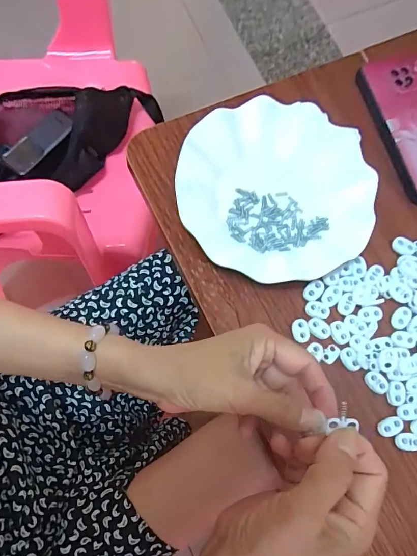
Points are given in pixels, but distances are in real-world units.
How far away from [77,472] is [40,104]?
63.3 centimetres

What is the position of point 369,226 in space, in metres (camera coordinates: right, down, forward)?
(0.146, -0.035, 0.393)

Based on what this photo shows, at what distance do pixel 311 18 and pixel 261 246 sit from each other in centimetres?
122.2

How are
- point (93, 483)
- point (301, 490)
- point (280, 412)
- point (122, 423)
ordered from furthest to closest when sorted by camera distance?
1. point (122, 423)
2. point (93, 483)
3. point (280, 412)
4. point (301, 490)

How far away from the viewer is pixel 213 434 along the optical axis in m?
0.339

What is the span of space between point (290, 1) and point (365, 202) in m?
1.233

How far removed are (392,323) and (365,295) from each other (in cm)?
3.7

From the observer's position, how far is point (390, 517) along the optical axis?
0.296 metres

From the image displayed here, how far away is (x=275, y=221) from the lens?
40.7 centimetres

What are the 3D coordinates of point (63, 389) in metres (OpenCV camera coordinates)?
(-0.176, 0.140, 0.416)

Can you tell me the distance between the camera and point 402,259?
40.9cm

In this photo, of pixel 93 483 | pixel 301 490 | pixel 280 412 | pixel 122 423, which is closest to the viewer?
pixel 301 490

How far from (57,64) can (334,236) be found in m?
0.628

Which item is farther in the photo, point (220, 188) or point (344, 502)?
point (220, 188)

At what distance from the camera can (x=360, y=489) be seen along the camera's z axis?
214 mm

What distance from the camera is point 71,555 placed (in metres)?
0.287

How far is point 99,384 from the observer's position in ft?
0.854

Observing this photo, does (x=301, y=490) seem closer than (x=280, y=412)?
Yes

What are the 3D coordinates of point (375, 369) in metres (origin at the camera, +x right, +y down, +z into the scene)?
(0.152, 0.092, 0.352)

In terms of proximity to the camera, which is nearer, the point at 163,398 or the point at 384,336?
the point at 163,398

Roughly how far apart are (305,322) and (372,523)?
7.36 inches

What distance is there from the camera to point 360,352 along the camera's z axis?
356mm

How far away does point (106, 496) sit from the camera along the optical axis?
326mm
